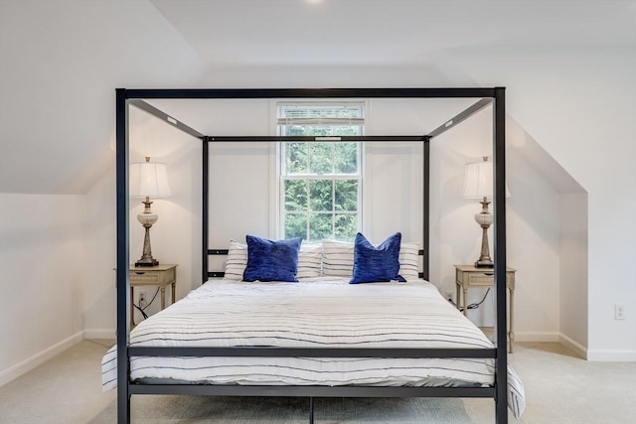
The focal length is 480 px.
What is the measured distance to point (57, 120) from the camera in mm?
3238

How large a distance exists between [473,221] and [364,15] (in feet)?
7.35

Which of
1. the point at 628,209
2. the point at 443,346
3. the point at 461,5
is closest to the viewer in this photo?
the point at 443,346

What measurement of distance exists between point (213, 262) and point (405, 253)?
180 centimetres

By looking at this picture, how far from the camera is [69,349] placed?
421 centimetres

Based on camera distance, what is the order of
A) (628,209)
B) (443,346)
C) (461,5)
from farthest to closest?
(628,209) > (461,5) > (443,346)

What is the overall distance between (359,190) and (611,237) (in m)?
2.16

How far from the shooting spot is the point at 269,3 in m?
3.06

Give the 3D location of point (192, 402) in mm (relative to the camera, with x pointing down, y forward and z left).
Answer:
(1200, 3023, 791)

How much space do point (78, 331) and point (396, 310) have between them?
317cm

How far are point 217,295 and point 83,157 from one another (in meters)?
1.63

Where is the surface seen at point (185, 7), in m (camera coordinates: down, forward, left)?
(-1.33, 3.11, 0.86)

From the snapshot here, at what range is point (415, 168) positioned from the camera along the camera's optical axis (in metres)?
4.55

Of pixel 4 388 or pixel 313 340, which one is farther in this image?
pixel 4 388

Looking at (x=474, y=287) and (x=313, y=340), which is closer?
(x=313, y=340)

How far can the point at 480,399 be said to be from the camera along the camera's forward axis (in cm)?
308

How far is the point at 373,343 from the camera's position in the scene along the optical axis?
8.20 feet

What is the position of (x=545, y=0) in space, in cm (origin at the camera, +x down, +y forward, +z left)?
(-132, 300, -142)

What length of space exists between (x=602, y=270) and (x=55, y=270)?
457 centimetres

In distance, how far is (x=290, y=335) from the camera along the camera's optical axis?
253 centimetres

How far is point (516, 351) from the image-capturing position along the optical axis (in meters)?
4.15

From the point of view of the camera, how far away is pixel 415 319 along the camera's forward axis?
2658 millimetres
